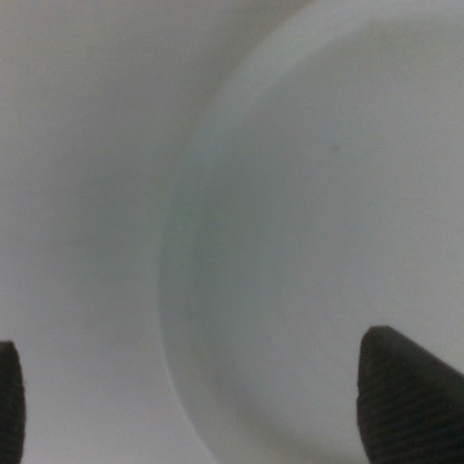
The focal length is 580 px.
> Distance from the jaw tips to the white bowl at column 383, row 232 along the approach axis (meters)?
0.083 meters.
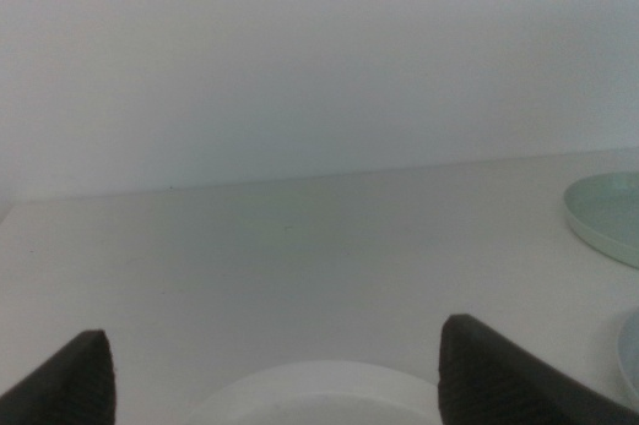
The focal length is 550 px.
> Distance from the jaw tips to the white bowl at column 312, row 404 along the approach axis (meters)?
0.179 meters.
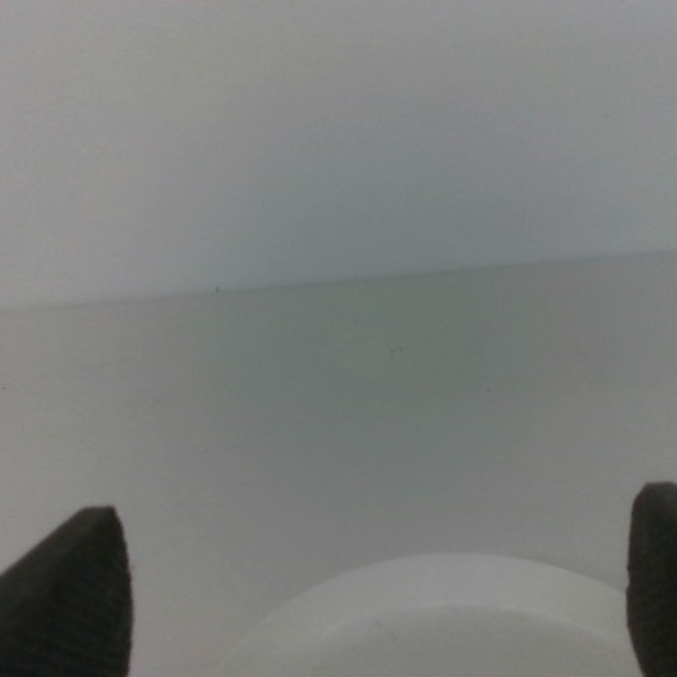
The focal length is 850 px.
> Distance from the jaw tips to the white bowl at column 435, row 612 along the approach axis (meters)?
0.184 meters.
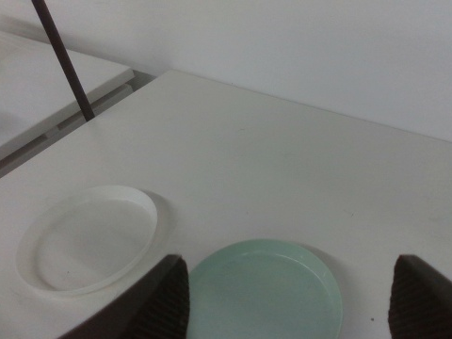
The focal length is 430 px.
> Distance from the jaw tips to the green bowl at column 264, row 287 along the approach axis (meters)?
0.320 meters.
